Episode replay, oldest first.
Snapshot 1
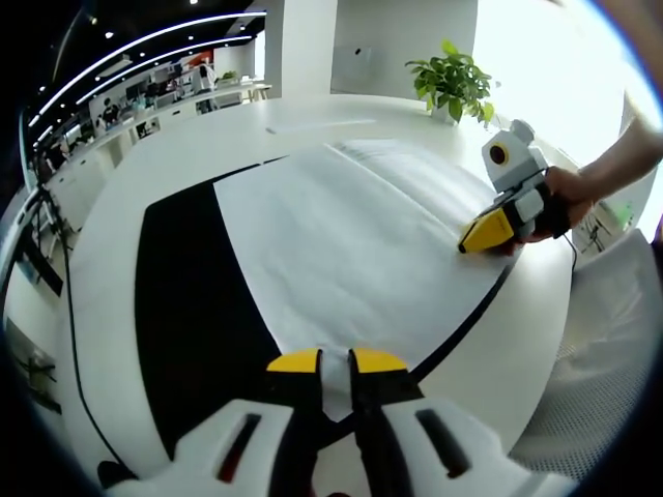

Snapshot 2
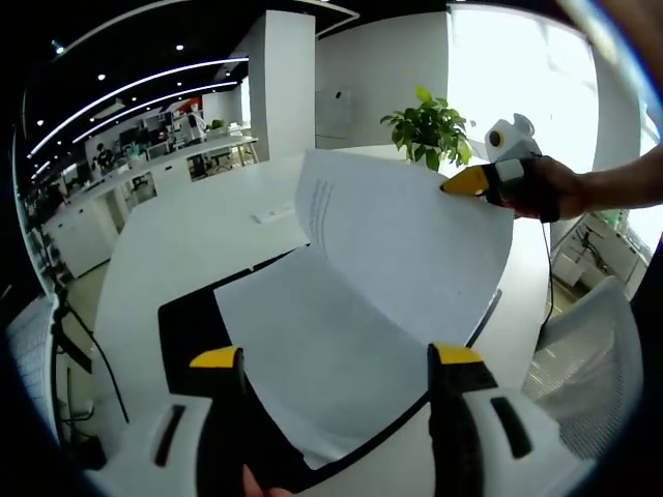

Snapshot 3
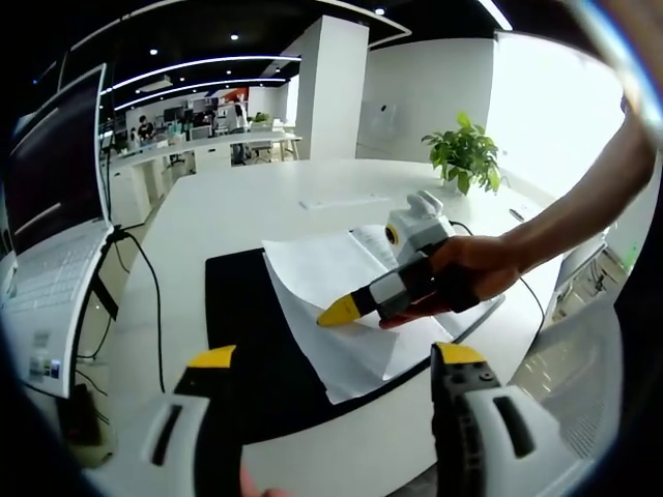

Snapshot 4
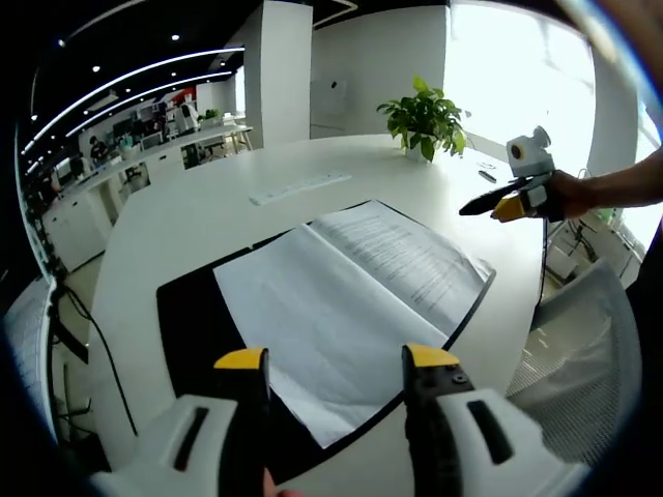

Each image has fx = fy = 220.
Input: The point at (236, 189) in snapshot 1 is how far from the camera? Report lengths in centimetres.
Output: Looks like 23.9 centimeters.
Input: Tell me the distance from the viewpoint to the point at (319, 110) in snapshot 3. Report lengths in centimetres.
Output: The depth is 241.5 centimeters.
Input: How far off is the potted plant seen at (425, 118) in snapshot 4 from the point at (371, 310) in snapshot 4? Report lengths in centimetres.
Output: ~78.6 centimeters
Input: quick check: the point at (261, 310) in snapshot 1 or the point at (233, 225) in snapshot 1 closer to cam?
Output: Going with the point at (261, 310) in snapshot 1.
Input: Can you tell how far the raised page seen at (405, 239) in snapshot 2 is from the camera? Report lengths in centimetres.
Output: It's about 22.3 centimeters away.
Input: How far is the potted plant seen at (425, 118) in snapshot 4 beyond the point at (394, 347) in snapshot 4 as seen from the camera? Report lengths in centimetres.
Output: Estimated 47.2 centimeters.
